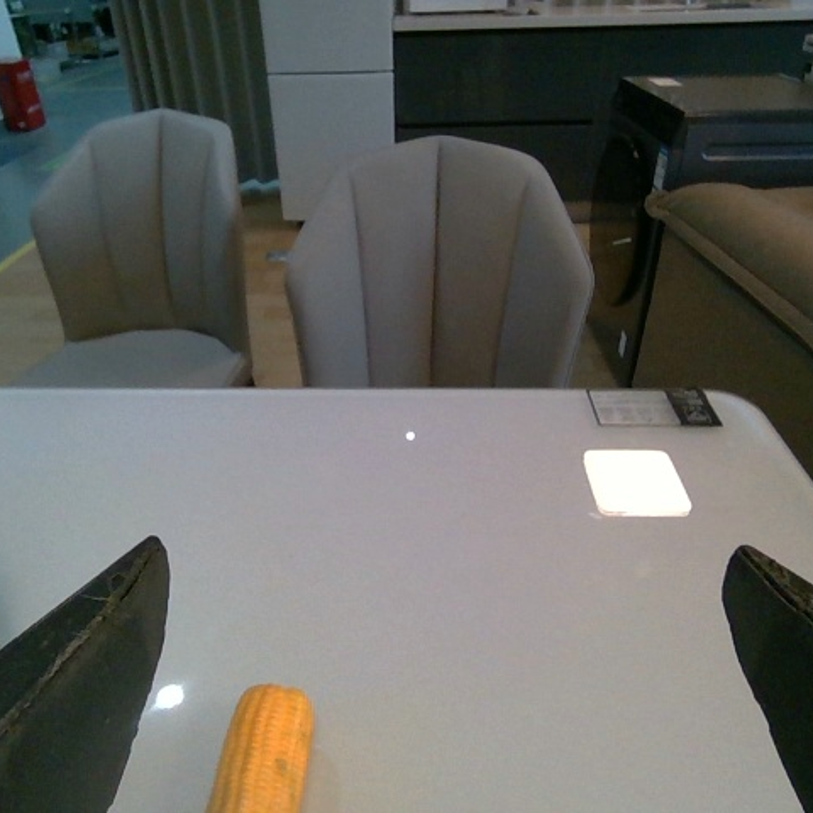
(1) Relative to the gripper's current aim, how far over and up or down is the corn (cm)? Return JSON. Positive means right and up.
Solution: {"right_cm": -7.8, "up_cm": -28.2}
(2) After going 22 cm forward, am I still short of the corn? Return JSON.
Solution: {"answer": false}
